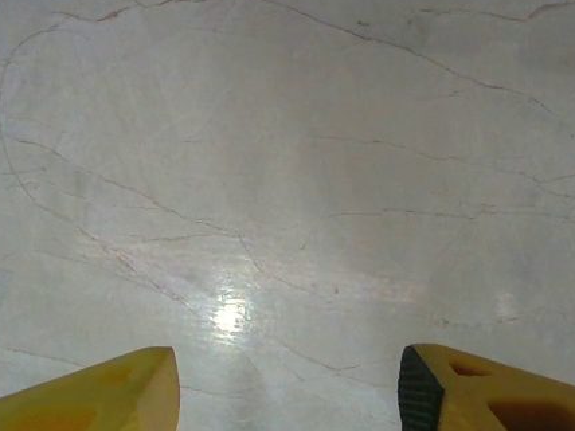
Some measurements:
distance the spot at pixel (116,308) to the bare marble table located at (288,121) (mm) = 105
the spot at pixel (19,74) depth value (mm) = 190
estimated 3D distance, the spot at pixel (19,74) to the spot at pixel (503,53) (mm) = 168
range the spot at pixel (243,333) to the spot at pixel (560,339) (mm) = 112
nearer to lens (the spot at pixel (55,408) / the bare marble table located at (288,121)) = spot at pixel (55,408)
